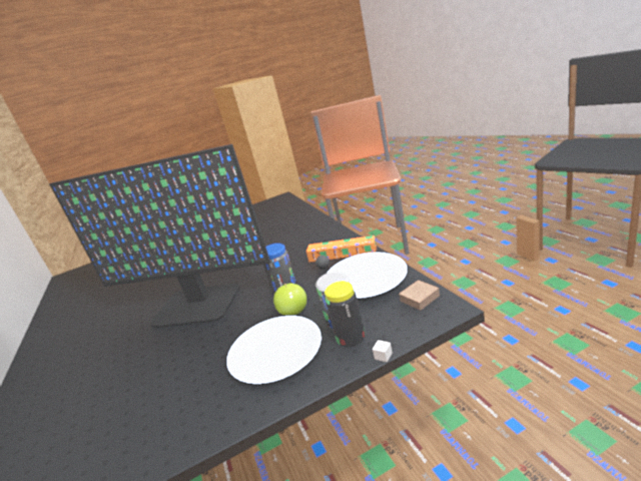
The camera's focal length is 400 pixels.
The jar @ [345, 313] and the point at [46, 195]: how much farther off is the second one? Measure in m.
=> 1.253 meters
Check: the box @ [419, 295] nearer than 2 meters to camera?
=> yes
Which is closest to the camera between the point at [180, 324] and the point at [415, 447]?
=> the point at [180, 324]
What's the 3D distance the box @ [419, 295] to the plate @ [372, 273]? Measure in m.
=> 0.191 meters
